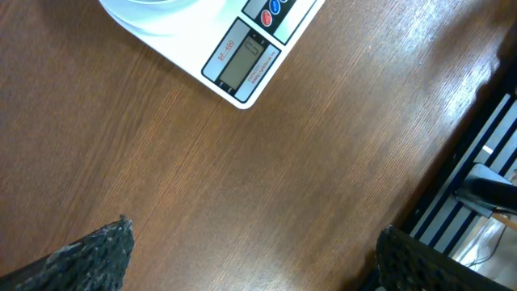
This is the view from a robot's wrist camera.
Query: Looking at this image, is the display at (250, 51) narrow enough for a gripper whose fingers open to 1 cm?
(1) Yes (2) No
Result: (2)
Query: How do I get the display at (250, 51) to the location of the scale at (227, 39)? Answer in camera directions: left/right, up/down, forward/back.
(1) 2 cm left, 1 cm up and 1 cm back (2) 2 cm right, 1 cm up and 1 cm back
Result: (1)
